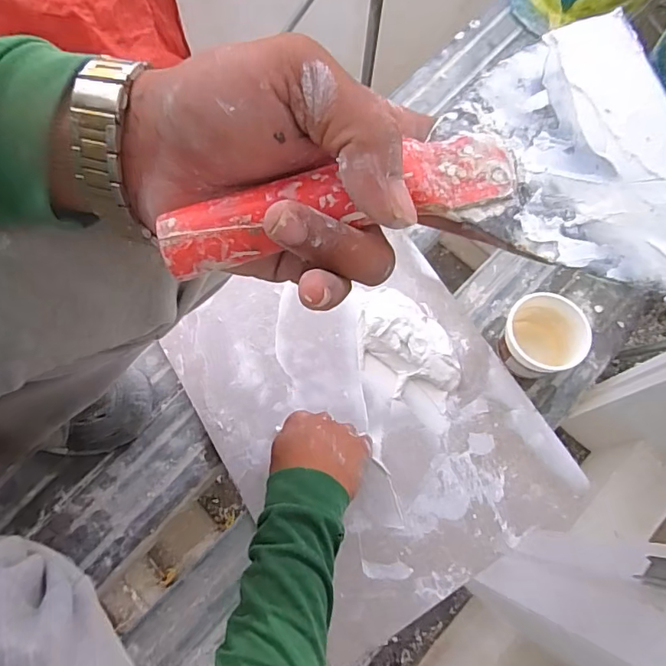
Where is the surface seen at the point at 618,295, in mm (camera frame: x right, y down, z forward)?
(384, -51, 678)

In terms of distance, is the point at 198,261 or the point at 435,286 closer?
the point at 198,261

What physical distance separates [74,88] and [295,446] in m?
0.328

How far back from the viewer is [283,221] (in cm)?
16.3

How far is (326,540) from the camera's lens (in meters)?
0.379

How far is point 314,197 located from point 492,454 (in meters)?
0.497

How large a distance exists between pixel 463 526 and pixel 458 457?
0.075 meters

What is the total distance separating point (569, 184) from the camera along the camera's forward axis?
19.1 cm

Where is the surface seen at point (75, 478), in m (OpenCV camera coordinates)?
(-0.300, 0.170, 0.589)

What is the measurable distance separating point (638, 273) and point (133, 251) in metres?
0.230

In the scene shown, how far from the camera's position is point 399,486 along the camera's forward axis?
1.904 feet

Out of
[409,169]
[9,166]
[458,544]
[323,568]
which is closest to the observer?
[409,169]

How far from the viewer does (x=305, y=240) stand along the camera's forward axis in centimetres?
17.0

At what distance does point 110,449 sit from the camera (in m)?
0.600

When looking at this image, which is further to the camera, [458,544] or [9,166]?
[458,544]

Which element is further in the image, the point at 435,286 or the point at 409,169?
the point at 435,286

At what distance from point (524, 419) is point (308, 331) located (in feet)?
0.932

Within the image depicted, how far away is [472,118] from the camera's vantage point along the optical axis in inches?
8.20

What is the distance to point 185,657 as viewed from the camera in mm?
528

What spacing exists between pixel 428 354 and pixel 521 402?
0.426ft

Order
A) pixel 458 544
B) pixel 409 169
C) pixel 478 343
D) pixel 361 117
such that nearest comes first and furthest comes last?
pixel 361 117 < pixel 409 169 < pixel 458 544 < pixel 478 343

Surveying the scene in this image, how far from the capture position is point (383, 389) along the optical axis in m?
0.616

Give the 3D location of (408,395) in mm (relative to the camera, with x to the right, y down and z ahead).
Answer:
(92, 76, 614)
